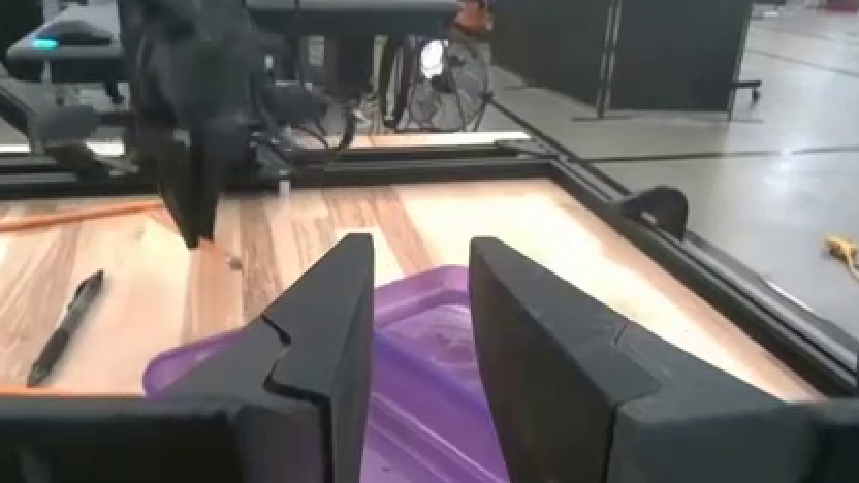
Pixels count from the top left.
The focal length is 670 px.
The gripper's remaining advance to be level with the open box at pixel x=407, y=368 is 22.8 centimetres.
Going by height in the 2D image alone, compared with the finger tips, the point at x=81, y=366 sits lower.
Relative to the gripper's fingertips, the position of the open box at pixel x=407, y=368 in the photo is lower.
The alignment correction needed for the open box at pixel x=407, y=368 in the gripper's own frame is 1.7 centimetres to the right and 20.7 centimetres down.
